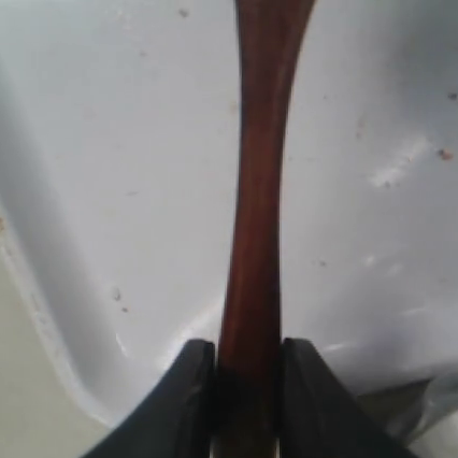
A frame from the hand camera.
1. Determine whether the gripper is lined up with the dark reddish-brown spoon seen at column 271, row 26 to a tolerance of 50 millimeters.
no
